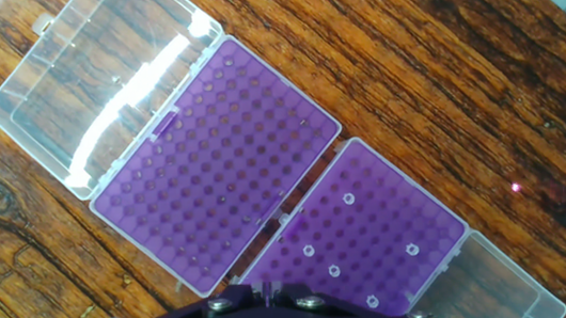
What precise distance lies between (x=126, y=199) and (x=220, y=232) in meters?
0.05

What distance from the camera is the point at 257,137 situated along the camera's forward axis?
265 mm

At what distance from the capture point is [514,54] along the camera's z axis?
0.32 metres

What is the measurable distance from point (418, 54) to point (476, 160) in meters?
0.08

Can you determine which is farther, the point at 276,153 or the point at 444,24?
the point at 444,24

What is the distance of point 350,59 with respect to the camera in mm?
311

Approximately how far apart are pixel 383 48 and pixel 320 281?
152 mm

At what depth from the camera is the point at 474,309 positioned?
0.32 metres

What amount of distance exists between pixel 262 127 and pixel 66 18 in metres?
0.14

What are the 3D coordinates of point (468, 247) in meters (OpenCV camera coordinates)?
(0.119, 0.057, 0.314)

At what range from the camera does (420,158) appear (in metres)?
0.31

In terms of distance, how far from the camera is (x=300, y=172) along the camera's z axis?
0.868 ft

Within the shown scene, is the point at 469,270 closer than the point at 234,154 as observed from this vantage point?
No

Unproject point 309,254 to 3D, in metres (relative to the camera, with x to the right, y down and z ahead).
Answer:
(0.014, 0.052, 0.262)

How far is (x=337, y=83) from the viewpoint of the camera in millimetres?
311

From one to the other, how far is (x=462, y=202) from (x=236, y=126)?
0.16 metres

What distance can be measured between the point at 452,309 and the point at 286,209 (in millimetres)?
131

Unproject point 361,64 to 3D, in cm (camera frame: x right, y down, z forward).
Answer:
(5.0, -6.1, 31.1)

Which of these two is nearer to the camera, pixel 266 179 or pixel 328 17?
pixel 266 179

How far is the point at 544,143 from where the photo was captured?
1.038ft

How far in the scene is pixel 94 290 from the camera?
1.007 feet
